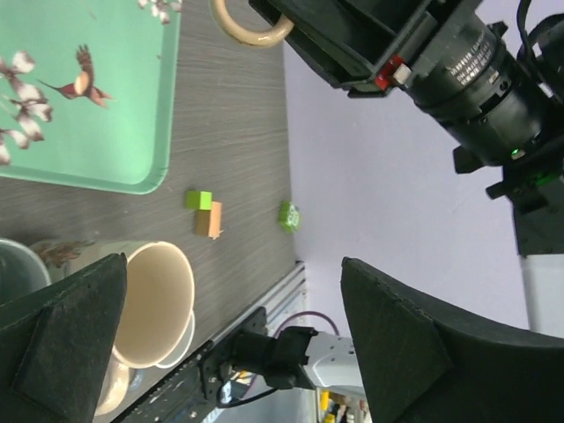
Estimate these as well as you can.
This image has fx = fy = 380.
Follow the gripper's pointing line: does it get within 1cm of the handle at <261, 40>?
=> no
fingertips to the green tray at <102, 149> under 20cm?
=> no
Measure the gap from the fingertips to the cream mug at <159, 297>. I need it in cm. Round it.
=> 20cm
From the fingertips, how far forward (along the gripper axis) is the handle at <261, 40>? I need it in cm. Round it.
=> 12cm
